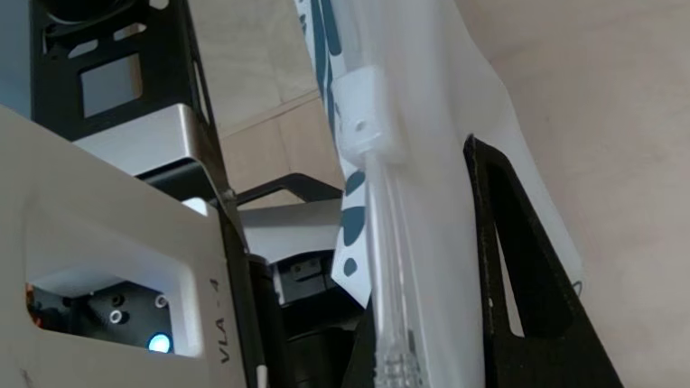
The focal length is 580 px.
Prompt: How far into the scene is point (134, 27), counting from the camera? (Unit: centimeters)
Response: 54.8 centimeters from the camera.

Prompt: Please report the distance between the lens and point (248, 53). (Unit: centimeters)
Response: It's about 133.6 centimeters away.

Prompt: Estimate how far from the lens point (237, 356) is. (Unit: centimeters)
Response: Its depth is about 41.9 centimeters.

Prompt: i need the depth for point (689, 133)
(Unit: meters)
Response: Around 0.200 meters.

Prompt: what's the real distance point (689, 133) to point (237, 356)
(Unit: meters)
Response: Somewhere around 0.326 meters.

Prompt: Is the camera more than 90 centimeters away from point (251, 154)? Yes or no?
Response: Yes.

